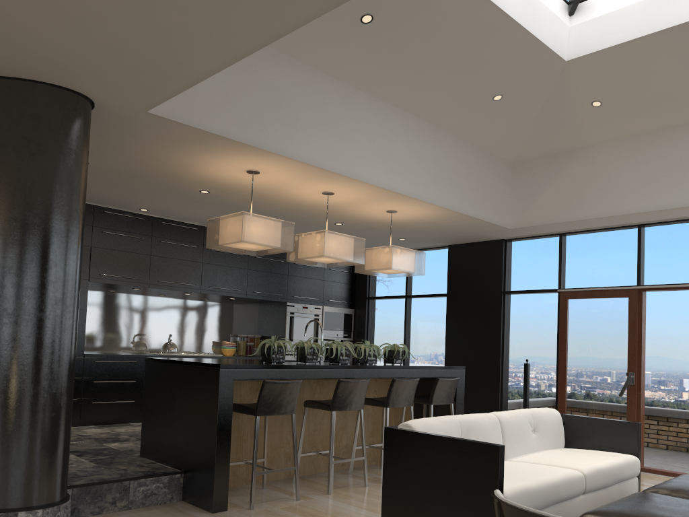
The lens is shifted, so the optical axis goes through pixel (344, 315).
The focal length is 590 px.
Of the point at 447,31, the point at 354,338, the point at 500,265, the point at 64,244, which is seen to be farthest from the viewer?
the point at 354,338

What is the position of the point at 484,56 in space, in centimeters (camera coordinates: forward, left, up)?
(520, -123, 227)

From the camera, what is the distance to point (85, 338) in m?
7.36

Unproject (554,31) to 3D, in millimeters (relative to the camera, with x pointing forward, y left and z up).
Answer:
(5237, -1854, 2504)

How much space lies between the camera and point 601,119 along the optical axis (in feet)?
20.0

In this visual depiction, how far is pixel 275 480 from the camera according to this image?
17.6 ft

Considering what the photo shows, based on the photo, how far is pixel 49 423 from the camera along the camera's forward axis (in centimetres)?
354

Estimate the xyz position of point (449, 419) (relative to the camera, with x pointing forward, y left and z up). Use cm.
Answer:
(387, -68, -68)

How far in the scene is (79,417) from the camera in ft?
21.7

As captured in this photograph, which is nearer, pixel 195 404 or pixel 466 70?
pixel 195 404

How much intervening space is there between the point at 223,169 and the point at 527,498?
364 centimetres

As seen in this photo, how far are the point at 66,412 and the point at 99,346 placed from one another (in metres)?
4.08

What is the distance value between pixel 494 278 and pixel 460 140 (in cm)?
213

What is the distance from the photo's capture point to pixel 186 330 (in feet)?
27.4

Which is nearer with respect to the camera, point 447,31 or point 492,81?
point 447,31

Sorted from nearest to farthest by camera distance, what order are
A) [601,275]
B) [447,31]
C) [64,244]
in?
[64,244] → [447,31] → [601,275]

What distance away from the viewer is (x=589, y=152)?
6.56 meters

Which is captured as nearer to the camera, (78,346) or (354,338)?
(78,346)

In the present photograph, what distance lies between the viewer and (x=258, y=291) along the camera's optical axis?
8358mm

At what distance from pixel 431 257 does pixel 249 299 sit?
2730mm

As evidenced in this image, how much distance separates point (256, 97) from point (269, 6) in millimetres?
1967

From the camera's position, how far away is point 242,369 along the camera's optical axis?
175 inches

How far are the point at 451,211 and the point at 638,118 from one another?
2038 mm
